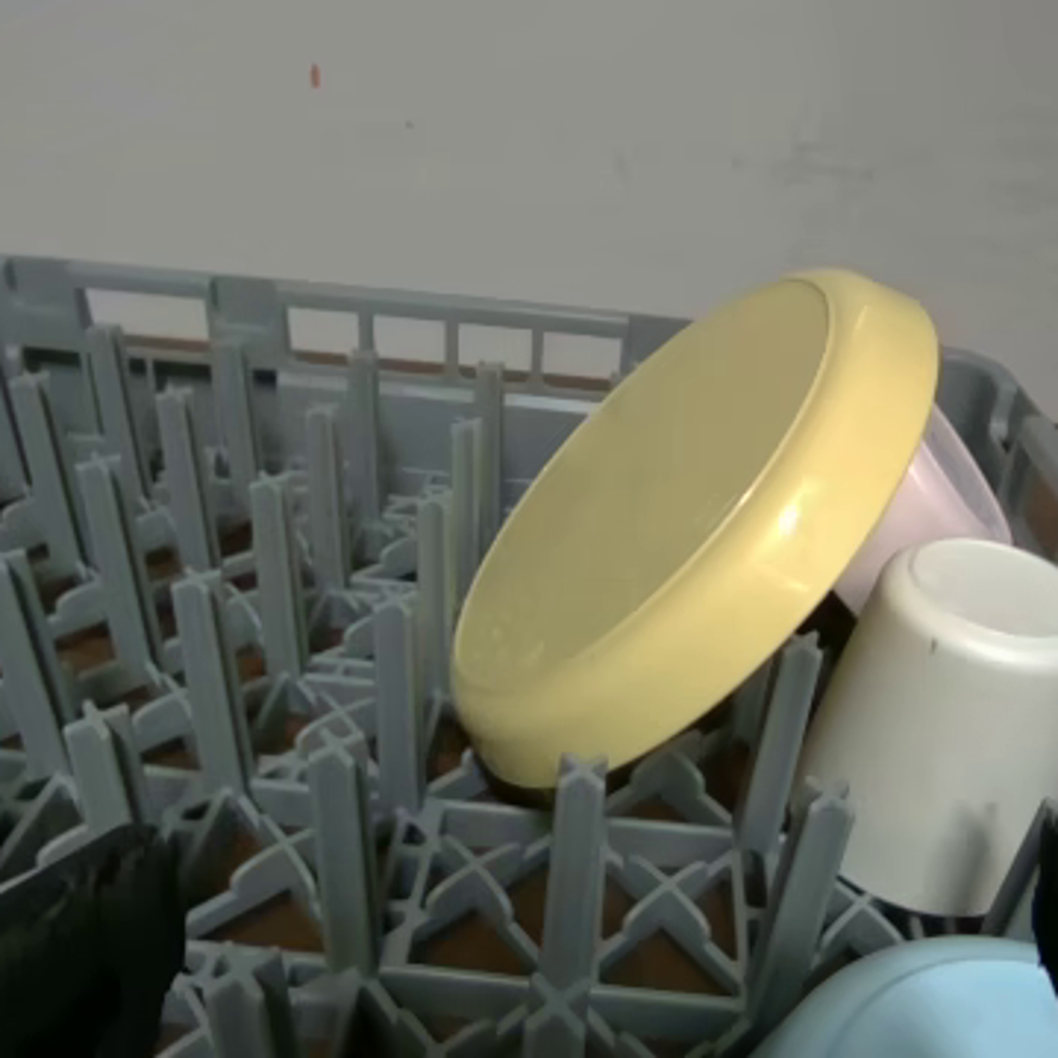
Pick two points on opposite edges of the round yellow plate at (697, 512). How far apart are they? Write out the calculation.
Real size ≈ 16.1 cm
Opposite edges: (483, 753), (896, 295)
Apparent size = √((896 − 483)² + (753 − 295)²) = 617 px
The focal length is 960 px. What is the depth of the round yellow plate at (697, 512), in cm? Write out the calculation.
Distance from the camera = focal length × real size ÷ apparent size = 960 × 16.1 ÷ 617 = 25.1 cm
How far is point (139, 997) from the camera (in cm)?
8.8
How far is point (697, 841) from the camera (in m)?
0.288
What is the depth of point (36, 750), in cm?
28.4
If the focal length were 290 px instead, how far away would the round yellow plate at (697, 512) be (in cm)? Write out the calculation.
Distance from the camera = focal length × real size ÷ apparent size = 290 × 16.1 ÷ 617 = 7.6 cm
